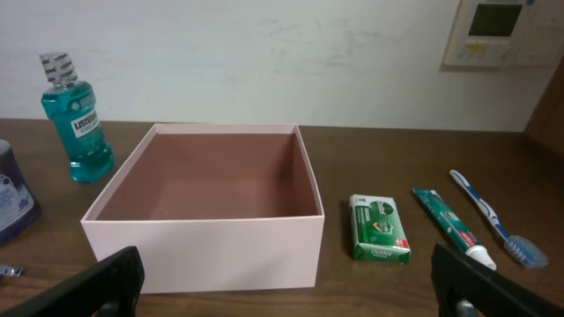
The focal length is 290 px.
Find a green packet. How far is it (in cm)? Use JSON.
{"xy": [379, 236], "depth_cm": 30.5}
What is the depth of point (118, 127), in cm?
59.6
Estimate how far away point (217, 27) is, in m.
0.53
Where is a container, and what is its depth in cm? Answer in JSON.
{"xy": [208, 201], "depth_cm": 39.2}
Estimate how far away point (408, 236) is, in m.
0.34
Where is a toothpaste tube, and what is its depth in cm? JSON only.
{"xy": [437, 208], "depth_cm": 36.8}
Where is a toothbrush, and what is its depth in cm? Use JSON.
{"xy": [520, 246], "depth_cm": 31.4}
